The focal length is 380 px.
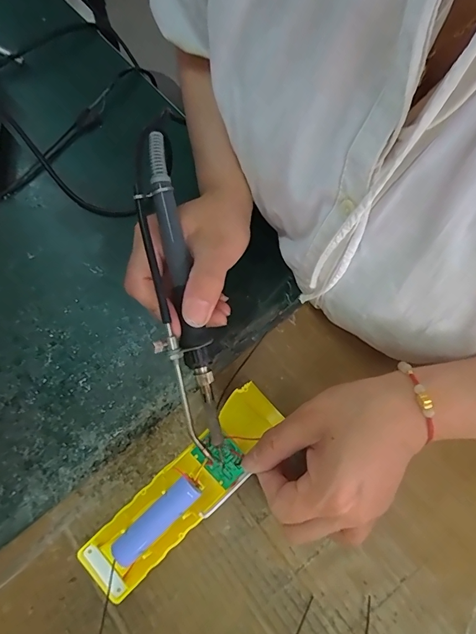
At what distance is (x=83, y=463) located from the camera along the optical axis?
0.944 ft

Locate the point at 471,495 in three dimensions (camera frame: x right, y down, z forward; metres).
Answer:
(0.164, 0.125, 0.268)

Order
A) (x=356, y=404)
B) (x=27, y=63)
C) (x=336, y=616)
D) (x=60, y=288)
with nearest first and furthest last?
(x=356, y=404) → (x=336, y=616) → (x=60, y=288) → (x=27, y=63)

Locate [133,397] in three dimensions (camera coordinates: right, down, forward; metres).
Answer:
(-0.084, 0.064, 0.306)

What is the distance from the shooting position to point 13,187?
362 mm

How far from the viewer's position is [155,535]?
243mm

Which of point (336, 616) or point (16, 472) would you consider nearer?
point (336, 616)

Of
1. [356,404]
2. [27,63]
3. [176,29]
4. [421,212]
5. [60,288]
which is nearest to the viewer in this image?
[421,212]

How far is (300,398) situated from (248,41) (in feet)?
0.765

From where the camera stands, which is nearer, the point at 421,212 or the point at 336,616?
the point at 421,212

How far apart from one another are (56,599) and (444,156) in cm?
34.4

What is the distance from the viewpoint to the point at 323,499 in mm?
203

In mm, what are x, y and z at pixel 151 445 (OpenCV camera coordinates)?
(-65, 96, 286)

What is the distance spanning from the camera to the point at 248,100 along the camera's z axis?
234 mm

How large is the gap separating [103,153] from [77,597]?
40.2 cm

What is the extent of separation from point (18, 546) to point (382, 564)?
248 mm

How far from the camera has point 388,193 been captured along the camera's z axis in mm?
193

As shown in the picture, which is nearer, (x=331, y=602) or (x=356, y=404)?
(x=356, y=404)

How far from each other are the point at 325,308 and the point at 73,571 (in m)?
0.250

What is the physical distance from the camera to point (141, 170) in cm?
23.2

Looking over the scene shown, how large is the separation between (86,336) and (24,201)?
0.151 metres

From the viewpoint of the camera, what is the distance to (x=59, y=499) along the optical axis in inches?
10.87

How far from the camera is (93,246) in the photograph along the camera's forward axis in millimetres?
348
